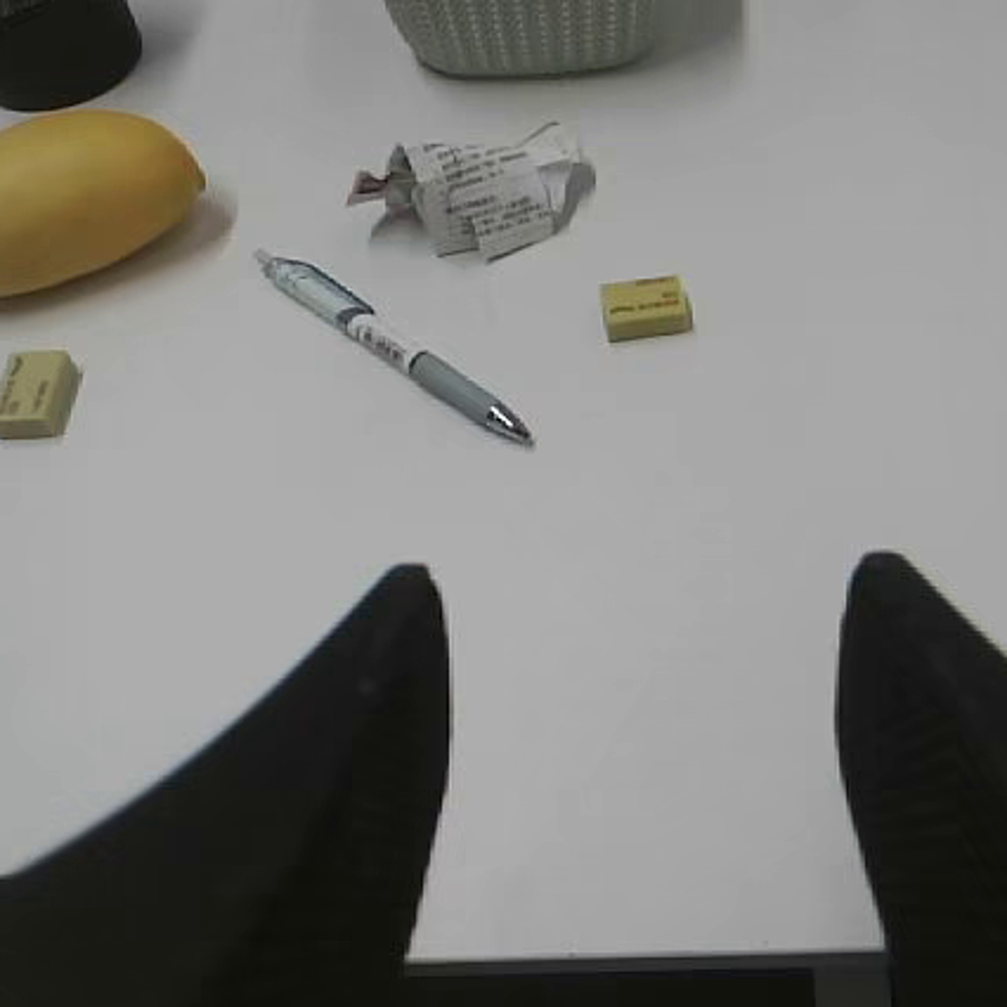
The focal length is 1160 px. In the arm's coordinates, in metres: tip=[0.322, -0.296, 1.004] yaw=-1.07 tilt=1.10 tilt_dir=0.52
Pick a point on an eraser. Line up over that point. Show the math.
Eraser: at (36, 391)
Where the gripper would land: below the image
Error right in the image ≈ -0.224 m
Error up in the image ≈ 0.216 m
Image right, in the arm's axes = (cos(yaw), sin(yaw)) = (cos(-1.07), sin(-1.07)) = (0.480, -0.877)
Image up, in the arm's axes = (-sin(yaw), cos(yaw)) = (0.877, 0.480)
Move = error right · image right + error up · image up = -0.224 · (0.480, -0.877) + 0.216 · (0.877, 0.480) = (0.082, 0.300) m
New position = tip + move = (0.322, -0.296) + (0.082, 0.300) = (0.404, 0.004) m
Length of the move = √(0.082² + 0.300²) = 0.311 m
Already lined up (within 0.02 m)? 0.311 ≥ 0.02, so no
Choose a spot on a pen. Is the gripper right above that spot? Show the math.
Pen: at (310, 284)
Where the gripper would land: below the image
Error right in the image ≈ -0.135 m
Error up in the image ≈ 0.268 m
Image right, in the arm's axes = (cos(yaw), sin(yaw)) = (cos(-1.07), sin(-1.07)) = (0.480, -0.877)
Image up, in the arm's axes = (-sin(yaw), cos(yaw)) = (0.877, 0.480)
Move = error right · image right + error up · image up = -0.135 · (0.480, -0.877) + 0.268 · (0.877, 0.480) = (0.170, 0.247) m
New position = tip + move = (0.322, -0.296) + (0.170, 0.247) = (0.492, -0.049) m
Length of the move = √(0.170² + 0.247²) = 0.300 m
Lined up (within 0.02 m)? 0.300 ≥ 0.02, so no
